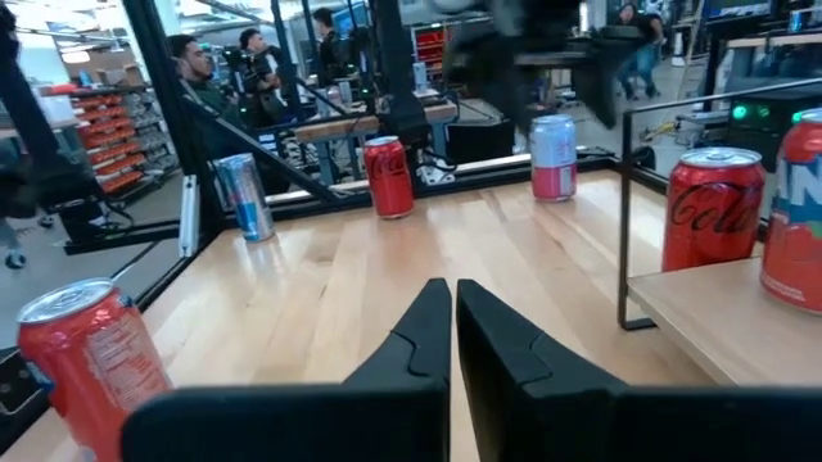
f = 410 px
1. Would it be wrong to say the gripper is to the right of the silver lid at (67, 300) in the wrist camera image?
no
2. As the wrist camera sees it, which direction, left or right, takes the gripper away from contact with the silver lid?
right
